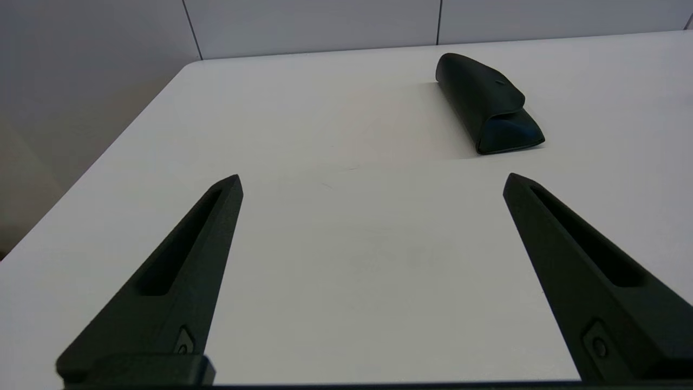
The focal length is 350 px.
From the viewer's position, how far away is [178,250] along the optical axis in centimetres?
8.6

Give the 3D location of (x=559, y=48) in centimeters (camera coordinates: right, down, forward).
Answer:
(32.6, -23.8, 54.4)

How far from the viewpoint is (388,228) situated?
10.79 inches

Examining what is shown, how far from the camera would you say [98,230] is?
293mm

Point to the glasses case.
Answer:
(486,102)

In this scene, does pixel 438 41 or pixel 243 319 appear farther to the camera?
pixel 438 41

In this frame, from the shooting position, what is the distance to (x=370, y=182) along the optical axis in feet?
1.045

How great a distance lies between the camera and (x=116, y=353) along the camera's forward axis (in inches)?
2.32

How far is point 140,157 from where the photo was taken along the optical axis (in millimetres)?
376

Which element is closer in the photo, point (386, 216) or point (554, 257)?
point (554, 257)

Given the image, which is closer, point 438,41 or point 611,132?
point 611,132

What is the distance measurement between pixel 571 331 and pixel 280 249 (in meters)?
0.210

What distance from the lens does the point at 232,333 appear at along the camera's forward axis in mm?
215

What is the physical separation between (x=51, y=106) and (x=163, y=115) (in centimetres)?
40.7

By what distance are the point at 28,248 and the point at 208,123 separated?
0.214m

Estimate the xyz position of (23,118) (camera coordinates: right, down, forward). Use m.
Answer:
(-0.650, -0.161, 0.686)

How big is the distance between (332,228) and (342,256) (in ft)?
0.098

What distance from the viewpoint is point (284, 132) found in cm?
39.5
